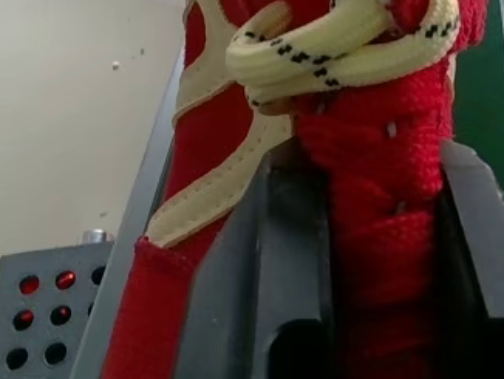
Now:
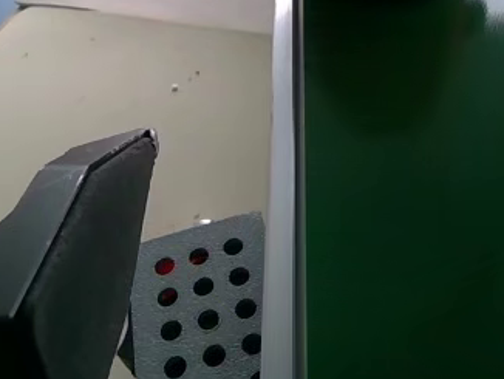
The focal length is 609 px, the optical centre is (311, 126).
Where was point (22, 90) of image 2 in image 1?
out of view
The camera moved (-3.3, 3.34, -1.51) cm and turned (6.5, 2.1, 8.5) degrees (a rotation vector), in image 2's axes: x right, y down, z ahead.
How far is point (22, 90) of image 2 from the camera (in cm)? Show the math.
In image 1: out of view, so can't triangulate
Depth by eye: about 28.2 cm
